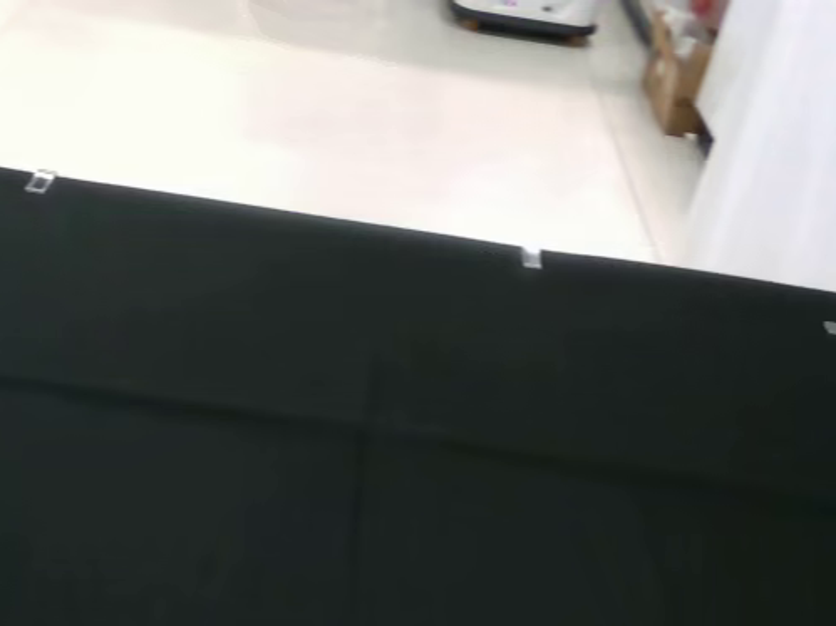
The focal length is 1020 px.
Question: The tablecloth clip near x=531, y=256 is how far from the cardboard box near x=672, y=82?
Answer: Estimated: 256.2 centimetres.

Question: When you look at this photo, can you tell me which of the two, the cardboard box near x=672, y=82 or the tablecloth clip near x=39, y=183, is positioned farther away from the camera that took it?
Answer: It would be the cardboard box.

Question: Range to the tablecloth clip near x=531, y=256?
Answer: 103.8 centimetres or so.

